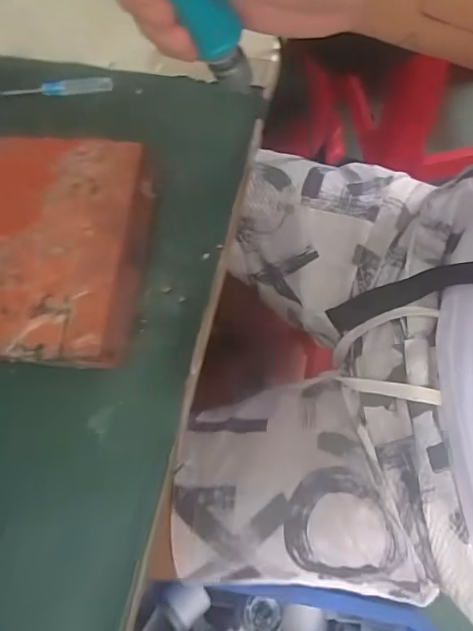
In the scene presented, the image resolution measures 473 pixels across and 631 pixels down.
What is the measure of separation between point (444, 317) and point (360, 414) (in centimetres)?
11.7

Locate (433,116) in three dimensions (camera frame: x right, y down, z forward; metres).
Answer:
(0.379, -0.382, 0.892)

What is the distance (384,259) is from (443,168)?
2.041 feet

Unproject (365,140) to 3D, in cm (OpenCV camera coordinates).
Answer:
(26.0, -35.3, 95.4)

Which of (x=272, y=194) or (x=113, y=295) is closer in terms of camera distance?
(x=113, y=295)

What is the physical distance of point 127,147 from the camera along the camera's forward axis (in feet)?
1.114

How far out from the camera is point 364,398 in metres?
0.431

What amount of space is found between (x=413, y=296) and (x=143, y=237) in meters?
0.223

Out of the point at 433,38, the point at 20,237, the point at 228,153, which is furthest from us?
the point at 228,153

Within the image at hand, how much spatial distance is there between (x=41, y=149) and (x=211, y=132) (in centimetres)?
12.1

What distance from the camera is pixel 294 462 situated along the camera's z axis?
1.409 ft

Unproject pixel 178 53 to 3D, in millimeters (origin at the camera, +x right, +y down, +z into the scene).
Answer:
(-30, -139, 260)

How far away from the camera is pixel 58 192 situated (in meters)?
0.337

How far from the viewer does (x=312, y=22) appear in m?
0.267

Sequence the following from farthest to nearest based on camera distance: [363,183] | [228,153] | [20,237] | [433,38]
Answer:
[363,183] → [228,153] → [20,237] → [433,38]

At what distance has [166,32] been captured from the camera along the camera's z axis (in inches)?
9.83

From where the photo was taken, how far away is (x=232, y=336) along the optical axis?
2.409 feet

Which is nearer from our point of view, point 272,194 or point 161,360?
point 161,360

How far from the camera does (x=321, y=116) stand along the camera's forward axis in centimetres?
106.5

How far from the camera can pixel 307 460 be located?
42.8cm

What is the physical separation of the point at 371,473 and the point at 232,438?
12.2cm

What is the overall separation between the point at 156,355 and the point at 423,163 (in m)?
0.832

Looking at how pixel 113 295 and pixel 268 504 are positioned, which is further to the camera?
pixel 268 504
